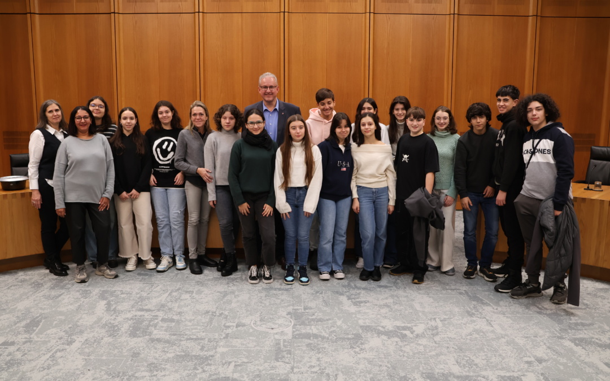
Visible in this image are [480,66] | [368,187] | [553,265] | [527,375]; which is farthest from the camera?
[480,66]

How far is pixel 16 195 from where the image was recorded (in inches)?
164

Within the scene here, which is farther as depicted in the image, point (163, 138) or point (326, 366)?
point (163, 138)

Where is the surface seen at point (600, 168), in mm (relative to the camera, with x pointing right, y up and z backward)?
(3410, 254, -5414)

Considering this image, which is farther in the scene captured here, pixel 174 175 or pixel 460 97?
pixel 460 97

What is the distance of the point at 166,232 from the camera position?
4.26m

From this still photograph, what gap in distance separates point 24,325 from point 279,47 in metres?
4.70

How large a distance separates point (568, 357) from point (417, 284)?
1353 millimetres

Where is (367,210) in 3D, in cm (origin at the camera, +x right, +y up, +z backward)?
(52, -17, -391)

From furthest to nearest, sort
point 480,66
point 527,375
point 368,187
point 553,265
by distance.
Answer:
point 480,66, point 368,187, point 553,265, point 527,375

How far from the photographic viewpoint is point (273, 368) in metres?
2.54

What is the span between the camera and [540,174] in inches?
133

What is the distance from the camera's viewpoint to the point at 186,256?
4625mm

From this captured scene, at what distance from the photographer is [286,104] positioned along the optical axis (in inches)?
173

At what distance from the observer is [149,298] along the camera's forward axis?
3.55 metres

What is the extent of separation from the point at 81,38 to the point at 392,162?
505 cm

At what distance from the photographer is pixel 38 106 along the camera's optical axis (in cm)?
680

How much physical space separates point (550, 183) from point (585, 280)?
124 cm

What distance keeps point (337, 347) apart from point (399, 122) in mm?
2235

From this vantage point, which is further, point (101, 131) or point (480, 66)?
point (480, 66)

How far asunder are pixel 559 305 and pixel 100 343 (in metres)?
3.16

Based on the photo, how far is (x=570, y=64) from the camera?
6.69 meters

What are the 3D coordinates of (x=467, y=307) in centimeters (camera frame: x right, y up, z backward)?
(118, -85, -340)
